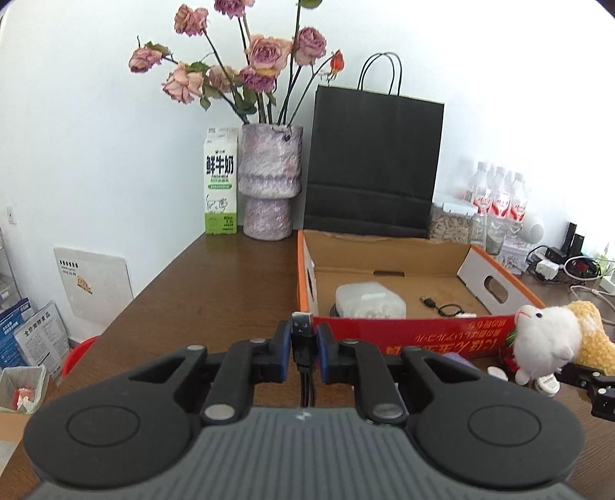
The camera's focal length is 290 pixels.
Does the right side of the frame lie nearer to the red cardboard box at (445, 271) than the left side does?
Yes
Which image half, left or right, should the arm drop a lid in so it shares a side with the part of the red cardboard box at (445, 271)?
Right
